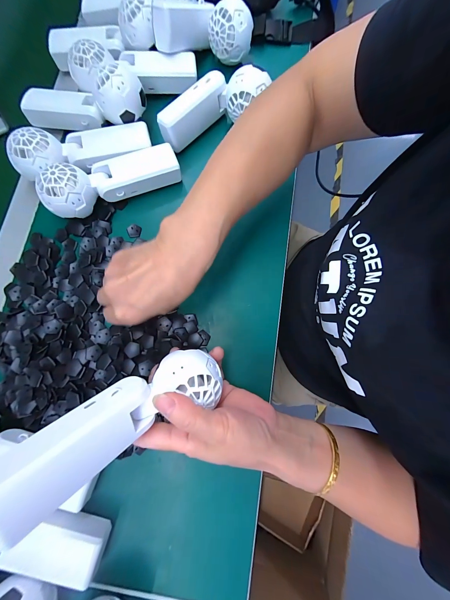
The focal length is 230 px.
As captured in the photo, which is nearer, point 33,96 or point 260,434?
point 260,434

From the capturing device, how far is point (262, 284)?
12.56 inches

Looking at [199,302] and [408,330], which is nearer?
[408,330]

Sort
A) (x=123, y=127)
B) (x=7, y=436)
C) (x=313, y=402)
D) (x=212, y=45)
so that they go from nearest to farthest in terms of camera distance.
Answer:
(x=7, y=436), (x=123, y=127), (x=212, y=45), (x=313, y=402)

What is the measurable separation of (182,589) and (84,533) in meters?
0.123

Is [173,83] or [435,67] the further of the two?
[173,83]

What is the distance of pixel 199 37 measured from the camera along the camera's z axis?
1.101 ft

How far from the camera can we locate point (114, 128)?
30.9 cm

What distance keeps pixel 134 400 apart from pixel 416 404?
0.657 ft

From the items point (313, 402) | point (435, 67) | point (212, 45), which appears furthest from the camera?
point (313, 402)

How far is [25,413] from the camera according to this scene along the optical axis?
0.835ft

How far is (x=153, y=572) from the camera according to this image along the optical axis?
0.255m

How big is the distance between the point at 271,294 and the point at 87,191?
0.268 metres

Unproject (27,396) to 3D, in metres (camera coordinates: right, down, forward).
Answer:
(-0.220, 0.108, 0.258)

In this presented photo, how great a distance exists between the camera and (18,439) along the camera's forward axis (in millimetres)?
237

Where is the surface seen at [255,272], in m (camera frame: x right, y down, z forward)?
(0.042, -0.038, 0.321)

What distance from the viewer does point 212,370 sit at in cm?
20.4

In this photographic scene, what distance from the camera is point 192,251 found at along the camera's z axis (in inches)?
8.05

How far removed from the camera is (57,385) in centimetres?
25.9

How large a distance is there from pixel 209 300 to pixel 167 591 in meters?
0.313

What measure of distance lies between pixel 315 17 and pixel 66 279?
56.6cm

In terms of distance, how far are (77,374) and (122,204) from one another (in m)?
0.223

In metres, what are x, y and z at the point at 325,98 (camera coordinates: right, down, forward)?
(0.087, -0.175, 0.202)
